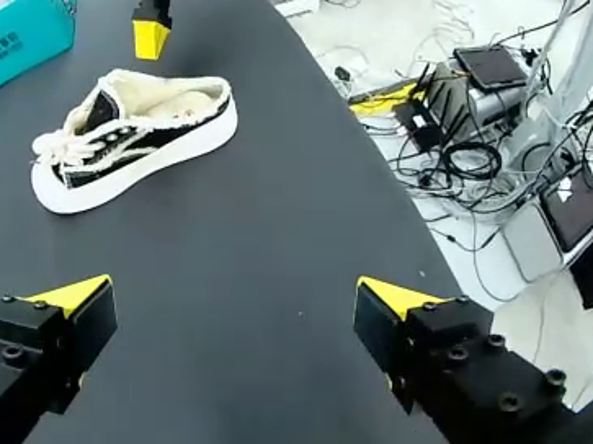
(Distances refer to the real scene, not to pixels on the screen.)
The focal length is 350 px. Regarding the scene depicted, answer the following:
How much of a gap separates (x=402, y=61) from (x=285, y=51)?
1.250m

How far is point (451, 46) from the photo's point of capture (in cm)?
149.1

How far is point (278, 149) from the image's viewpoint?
1.224 feet

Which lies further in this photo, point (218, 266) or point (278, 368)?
point (218, 266)

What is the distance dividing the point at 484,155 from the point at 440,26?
0.926 metres

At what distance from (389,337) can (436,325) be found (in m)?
0.021

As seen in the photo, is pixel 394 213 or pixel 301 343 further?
pixel 394 213

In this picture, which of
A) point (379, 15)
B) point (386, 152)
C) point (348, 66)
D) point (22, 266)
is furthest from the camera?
point (379, 15)

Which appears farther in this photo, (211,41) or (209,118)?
(211,41)

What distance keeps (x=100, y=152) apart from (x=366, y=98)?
47.13 inches

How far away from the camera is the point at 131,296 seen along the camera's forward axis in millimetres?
312

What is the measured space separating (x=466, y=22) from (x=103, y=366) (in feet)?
7.076

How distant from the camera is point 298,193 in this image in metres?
0.354

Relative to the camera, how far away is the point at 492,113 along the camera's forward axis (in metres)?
1.001

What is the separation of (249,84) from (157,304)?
0.287 m

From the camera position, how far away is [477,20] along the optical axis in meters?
1.584

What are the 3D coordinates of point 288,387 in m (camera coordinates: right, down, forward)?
(-0.002, 0.149, 0.285)

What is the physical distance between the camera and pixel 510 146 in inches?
40.46

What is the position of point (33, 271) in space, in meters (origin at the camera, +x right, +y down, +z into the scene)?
(-0.299, 0.073, 0.316)

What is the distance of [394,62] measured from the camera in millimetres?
1440

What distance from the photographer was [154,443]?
259 millimetres

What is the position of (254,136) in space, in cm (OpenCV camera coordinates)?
(-4.7, -9.7, 38.0)

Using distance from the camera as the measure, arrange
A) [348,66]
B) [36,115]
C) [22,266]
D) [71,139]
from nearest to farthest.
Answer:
[71,139]
[22,266]
[36,115]
[348,66]
